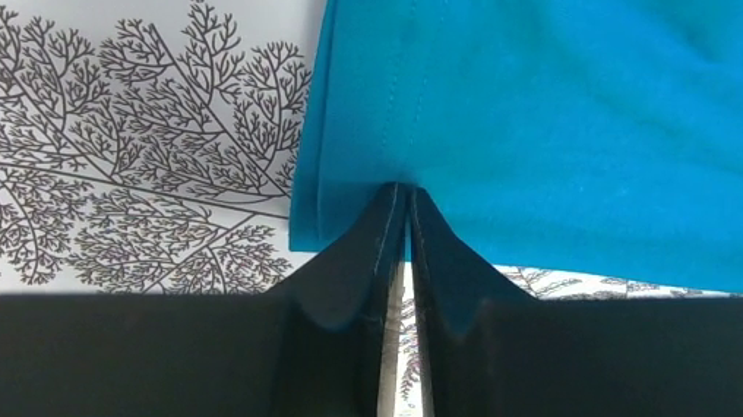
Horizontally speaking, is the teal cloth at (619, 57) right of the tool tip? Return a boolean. True
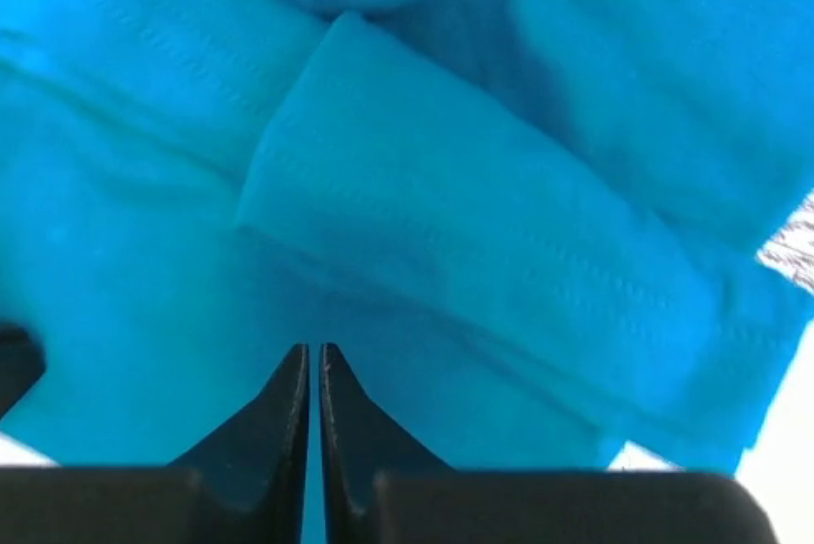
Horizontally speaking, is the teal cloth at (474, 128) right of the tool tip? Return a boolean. True
